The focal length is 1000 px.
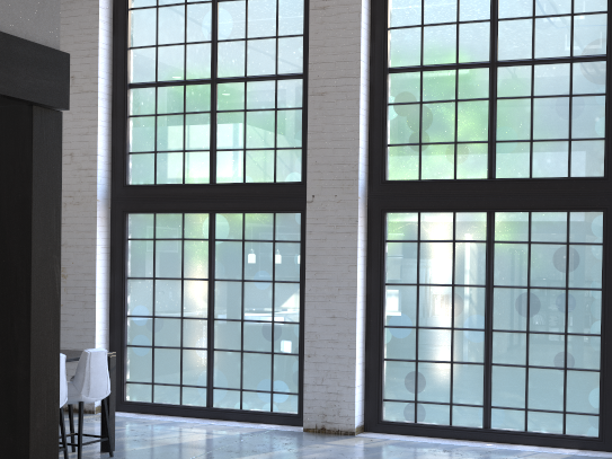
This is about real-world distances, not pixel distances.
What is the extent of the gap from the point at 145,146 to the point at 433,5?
11.4ft

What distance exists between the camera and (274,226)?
34.2ft

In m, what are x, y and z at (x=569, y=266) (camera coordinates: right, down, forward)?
(2.46, 0.35, 9.24)

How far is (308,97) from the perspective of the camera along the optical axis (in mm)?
10001

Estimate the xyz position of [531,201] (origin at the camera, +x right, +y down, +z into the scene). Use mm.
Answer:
(2114, -263, 9346)

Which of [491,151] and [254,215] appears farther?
[254,215]

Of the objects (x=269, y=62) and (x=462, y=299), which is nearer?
(x=462, y=299)

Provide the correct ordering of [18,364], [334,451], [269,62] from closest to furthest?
1. [18,364]
2. [334,451]
3. [269,62]

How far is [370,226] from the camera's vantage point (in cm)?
996

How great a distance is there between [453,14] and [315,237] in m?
2.55

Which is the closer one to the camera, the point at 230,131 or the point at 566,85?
the point at 566,85

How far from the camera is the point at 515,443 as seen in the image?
9313 mm

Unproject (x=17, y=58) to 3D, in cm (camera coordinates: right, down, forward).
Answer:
(-91, -54, 322)

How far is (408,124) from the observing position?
9.91 m

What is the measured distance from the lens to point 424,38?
988 cm

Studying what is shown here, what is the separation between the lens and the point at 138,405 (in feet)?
35.9

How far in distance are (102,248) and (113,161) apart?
98 cm

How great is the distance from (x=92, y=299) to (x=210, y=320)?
1.34 meters

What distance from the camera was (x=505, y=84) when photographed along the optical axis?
9.55 metres

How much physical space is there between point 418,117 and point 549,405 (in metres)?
3.05

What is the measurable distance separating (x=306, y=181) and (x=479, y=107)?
190 cm

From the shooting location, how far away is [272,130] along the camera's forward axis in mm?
10499

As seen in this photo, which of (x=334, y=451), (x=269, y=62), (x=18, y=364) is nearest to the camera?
(x=18, y=364)
